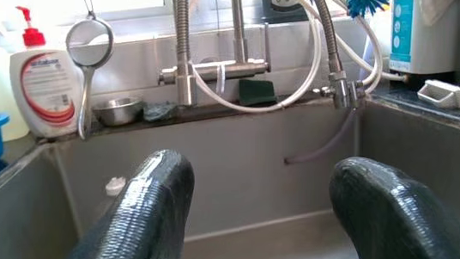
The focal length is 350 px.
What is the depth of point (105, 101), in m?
0.579
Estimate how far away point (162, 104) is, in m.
0.582
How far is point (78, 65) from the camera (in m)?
0.544
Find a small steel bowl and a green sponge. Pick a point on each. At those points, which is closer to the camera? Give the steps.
Small steel bowl: pixel (114, 113), depth: about 54.4 cm
Green sponge: pixel (255, 92), depth: about 61.2 cm
Compare the depths: 54.4 < 61.2
Closer: small steel bowl
